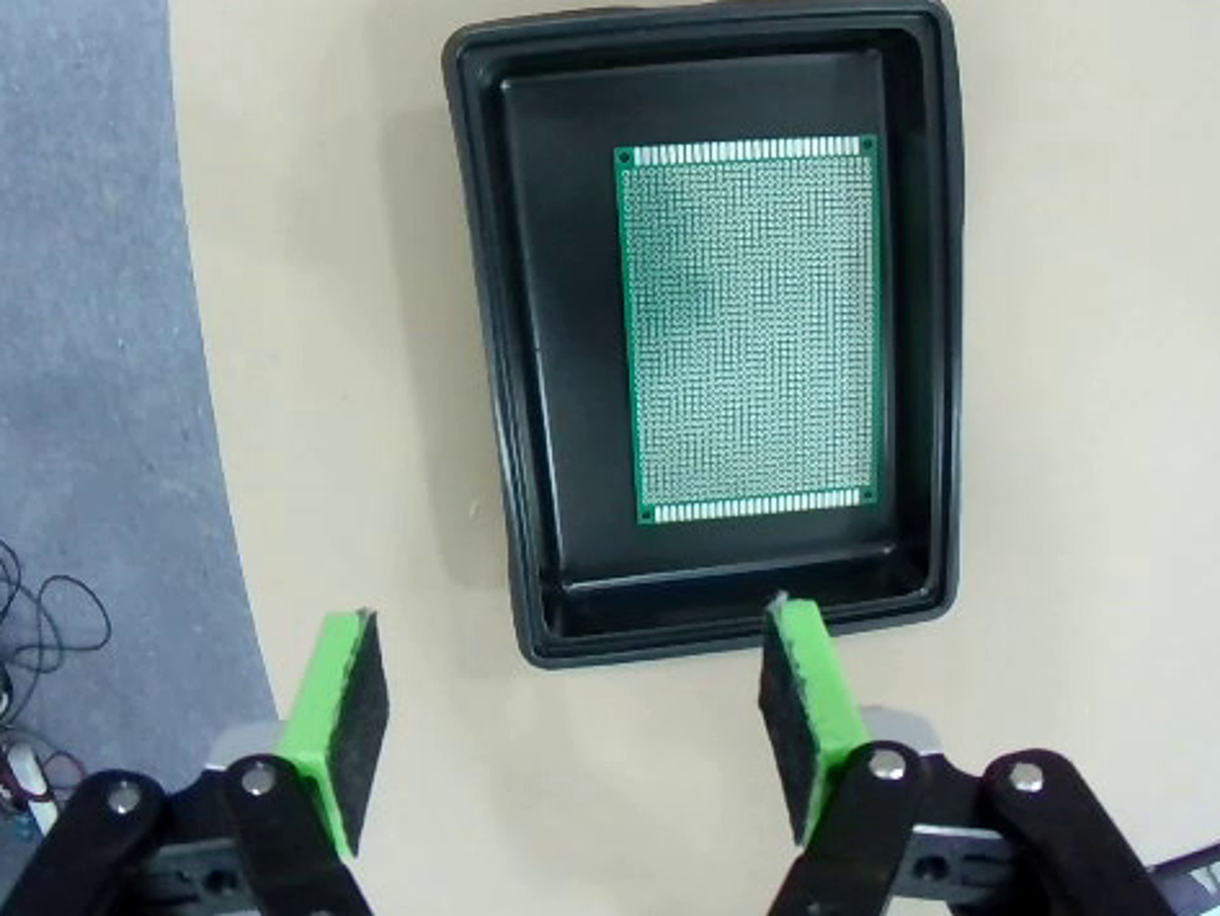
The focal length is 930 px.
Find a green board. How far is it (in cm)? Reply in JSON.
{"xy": [746, 238], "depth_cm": 27.4}
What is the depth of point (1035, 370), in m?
0.288
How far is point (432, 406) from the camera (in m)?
0.290
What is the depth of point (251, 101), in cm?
26.4
